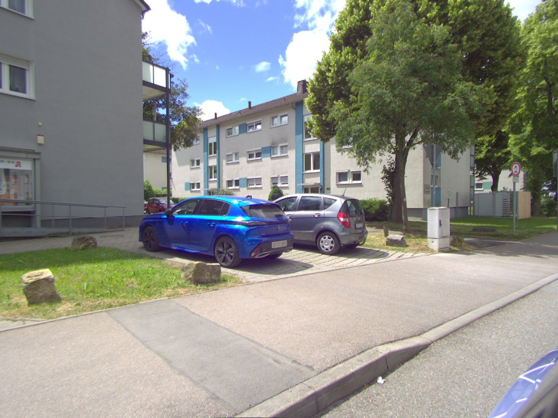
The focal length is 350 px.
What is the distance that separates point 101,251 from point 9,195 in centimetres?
593

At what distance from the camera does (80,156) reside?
1308cm

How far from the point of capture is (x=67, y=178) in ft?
41.5

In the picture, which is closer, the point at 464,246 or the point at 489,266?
the point at 489,266

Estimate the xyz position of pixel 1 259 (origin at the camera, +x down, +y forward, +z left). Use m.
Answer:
(1.00, 6.75, 5.72)

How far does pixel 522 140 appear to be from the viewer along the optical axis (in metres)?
27.8

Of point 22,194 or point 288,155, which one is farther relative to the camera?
point 288,155

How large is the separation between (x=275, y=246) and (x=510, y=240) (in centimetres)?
1039

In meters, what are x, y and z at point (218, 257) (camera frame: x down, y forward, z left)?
(0.98, 7.25, 1.28)

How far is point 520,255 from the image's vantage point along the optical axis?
33.3 ft

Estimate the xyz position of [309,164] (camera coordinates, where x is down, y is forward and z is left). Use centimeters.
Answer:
(-374, 3024, -260)

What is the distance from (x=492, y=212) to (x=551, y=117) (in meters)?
9.18

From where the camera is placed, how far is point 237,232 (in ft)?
22.6

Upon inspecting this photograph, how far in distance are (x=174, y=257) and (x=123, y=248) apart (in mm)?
1704

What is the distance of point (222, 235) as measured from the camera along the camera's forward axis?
734 centimetres

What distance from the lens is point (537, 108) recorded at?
3031 centimetres

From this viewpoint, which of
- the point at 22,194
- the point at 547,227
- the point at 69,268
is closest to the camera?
the point at 69,268

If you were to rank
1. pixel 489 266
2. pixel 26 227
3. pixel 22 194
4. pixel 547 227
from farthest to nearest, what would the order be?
1. pixel 547 227
2. pixel 22 194
3. pixel 26 227
4. pixel 489 266

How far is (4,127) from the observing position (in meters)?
10.9

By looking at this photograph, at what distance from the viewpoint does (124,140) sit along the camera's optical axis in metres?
14.7

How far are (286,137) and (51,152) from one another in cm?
2073

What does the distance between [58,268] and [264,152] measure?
89.0 ft

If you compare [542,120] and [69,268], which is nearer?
[69,268]
